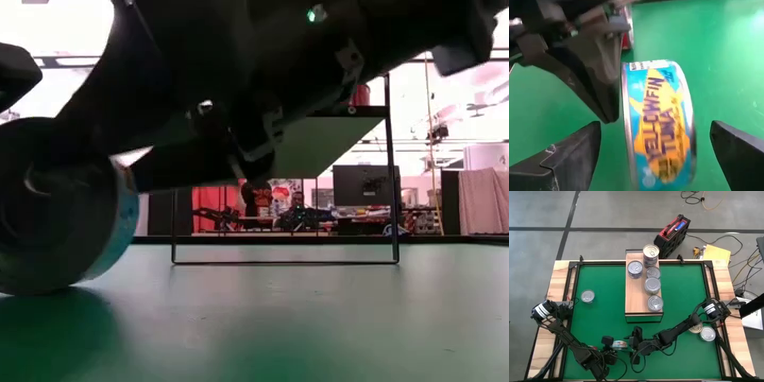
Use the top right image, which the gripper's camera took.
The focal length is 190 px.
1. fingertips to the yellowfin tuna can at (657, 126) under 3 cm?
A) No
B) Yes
B
